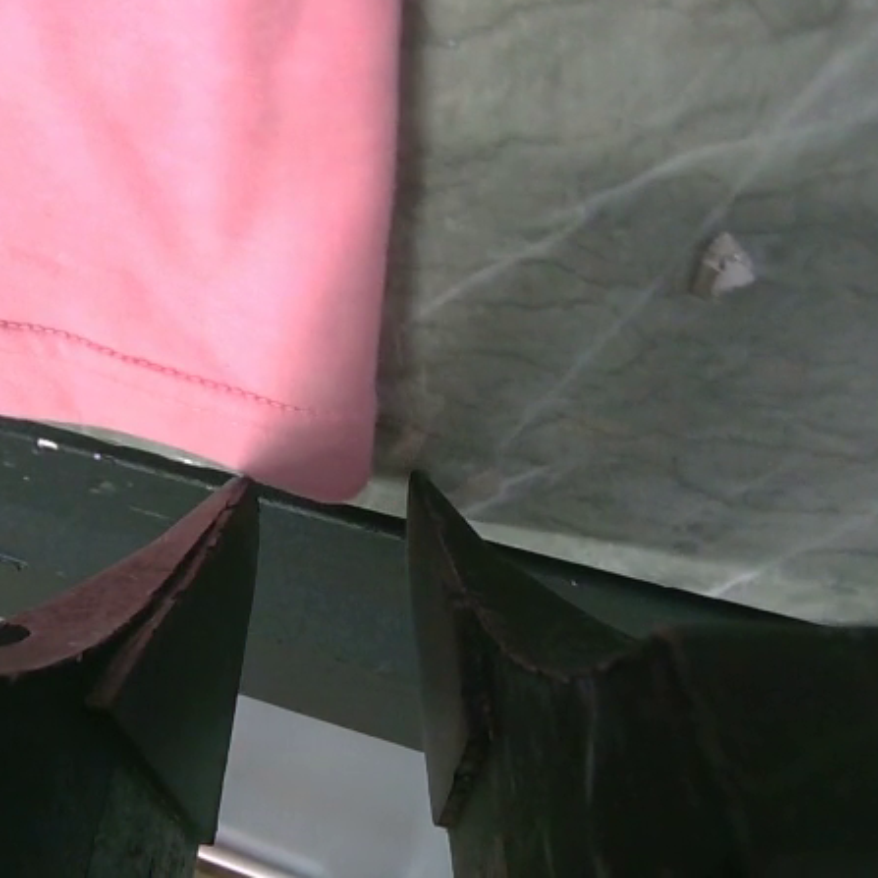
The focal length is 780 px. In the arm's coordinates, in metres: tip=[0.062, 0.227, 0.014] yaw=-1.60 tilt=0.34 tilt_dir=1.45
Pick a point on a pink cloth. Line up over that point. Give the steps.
Pink cloth: pixel (38, 175)
Where the gripper would land: (330, 498)
Offset right in the picture ≈ -0.045 m
Offset up in the picture ≈ 0.061 m
Picture right, in the arm's axes = (cos(yaw), sin(yaw)) = (cos(-1.60), sin(-1.60)) = (-0.029, -1.000)
Picture up, in the arm's axes = (-sin(yaw), cos(yaw)) = (1.000, -0.029)
Move = offset right · picture right + offset up · picture up = -0.045 · (-0.029, -1.000) + 0.061 · (1.000, -0.029) = (0.062, 0.043) m
Goal = tip + move = (0.062, 0.227) + (0.062, 0.043) = (0.124, 0.270) m
Length of the move = √(0.062² + 0.043²) = 0.075 m
Lined up before the move (within 0.02 m)? 0.075 ≥ 0.02, so no
